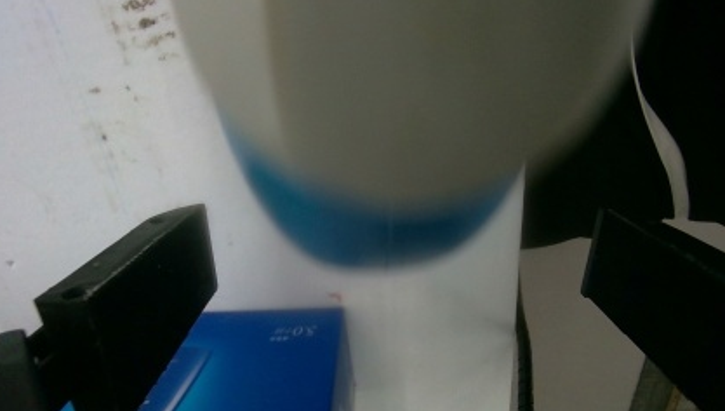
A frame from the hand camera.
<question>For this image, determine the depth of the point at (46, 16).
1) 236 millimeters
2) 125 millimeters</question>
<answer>1</answer>
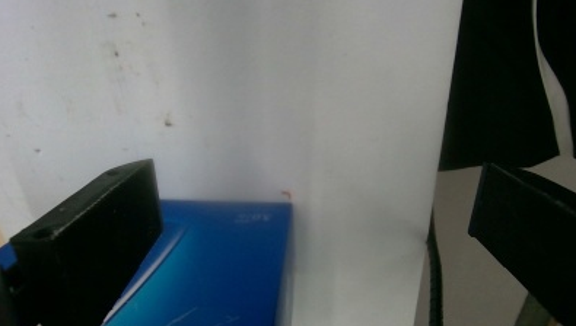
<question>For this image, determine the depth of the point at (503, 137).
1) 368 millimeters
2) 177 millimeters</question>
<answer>1</answer>
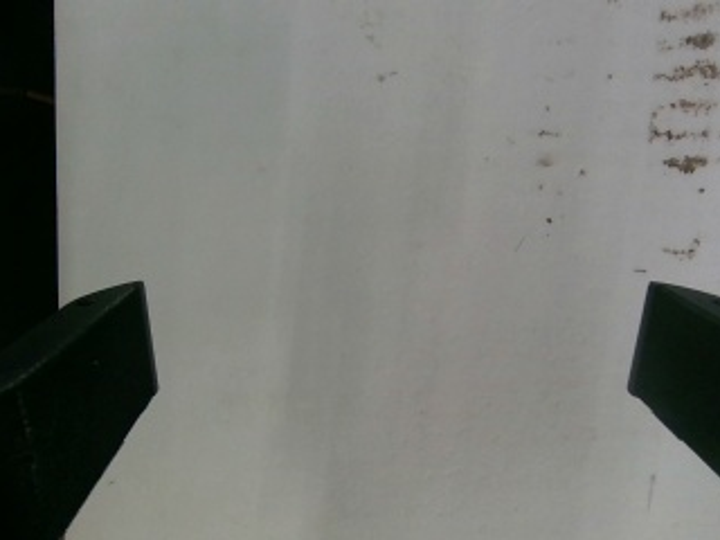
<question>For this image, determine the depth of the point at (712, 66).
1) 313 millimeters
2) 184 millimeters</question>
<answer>2</answer>
